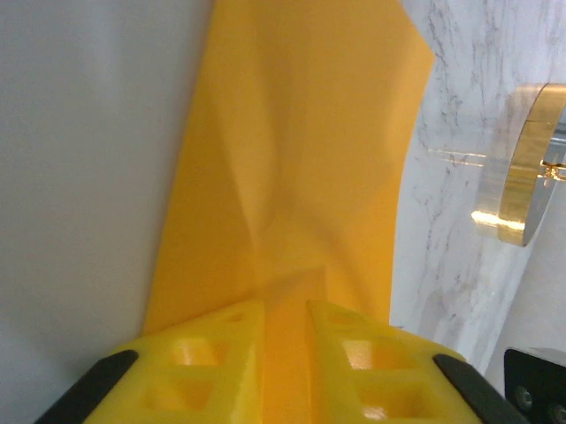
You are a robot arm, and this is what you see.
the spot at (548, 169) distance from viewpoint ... 31 cm
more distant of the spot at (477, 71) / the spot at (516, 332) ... The spot at (516, 332)
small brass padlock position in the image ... Not in the image
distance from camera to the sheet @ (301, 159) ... 9 cm
